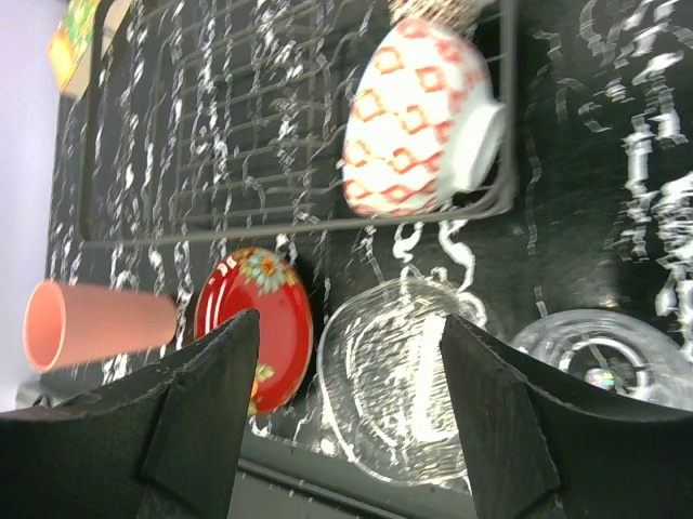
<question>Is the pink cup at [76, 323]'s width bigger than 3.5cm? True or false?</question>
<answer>True.</answer>
